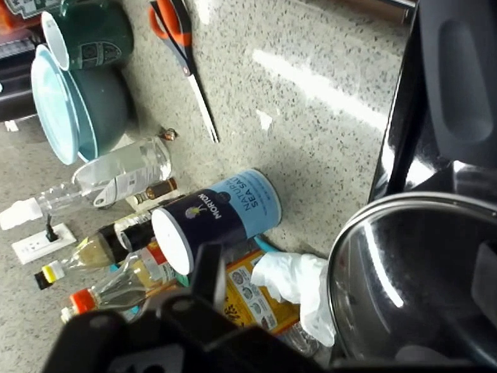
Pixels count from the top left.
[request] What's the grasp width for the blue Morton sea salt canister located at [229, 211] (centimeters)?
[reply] 7.5 cm
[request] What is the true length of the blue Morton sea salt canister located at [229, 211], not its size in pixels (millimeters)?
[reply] 153 mm
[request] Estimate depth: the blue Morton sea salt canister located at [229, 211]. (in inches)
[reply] 21.4 in
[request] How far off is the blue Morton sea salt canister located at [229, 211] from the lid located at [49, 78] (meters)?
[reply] 0.419 m
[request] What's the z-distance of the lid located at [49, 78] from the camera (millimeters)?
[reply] 741 mm
